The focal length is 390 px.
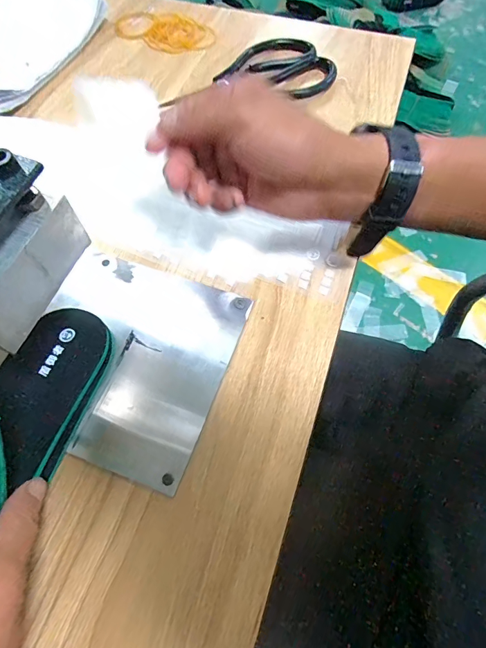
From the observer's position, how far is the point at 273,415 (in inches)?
9.90

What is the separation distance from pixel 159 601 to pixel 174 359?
138mm

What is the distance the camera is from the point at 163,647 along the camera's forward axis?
20.1cm

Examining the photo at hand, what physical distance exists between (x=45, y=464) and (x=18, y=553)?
0.058 meters

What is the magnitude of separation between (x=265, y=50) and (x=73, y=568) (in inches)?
19.22

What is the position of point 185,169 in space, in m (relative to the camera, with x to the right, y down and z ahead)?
(-0.036, -0.097, 0.246)

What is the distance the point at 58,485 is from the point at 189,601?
99mm

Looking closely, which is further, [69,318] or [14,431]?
[69,318]

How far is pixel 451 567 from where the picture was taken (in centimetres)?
33.2

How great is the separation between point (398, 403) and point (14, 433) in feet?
1.177

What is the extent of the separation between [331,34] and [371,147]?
12.05 inches

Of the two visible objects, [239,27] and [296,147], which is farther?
[239,27]

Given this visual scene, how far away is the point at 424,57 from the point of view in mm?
1679

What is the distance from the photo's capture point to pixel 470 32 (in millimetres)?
1788

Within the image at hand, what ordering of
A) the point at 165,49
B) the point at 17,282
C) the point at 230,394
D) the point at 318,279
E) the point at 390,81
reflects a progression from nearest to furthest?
the point at 17,282
the point at 230,394
the point at 318,279
the point at 390,81
the point at 165,49

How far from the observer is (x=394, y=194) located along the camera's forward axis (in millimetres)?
236

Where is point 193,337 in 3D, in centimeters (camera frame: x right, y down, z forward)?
(-3.5, 1.0, 28.0)

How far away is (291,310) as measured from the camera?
0.289 m

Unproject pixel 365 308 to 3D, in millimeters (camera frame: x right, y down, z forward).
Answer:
(357, -46, 1143)

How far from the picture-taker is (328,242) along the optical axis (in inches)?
12.11

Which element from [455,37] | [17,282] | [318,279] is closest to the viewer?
[17,282]

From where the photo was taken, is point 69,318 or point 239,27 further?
point 239,27

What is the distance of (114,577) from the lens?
0.704 feet
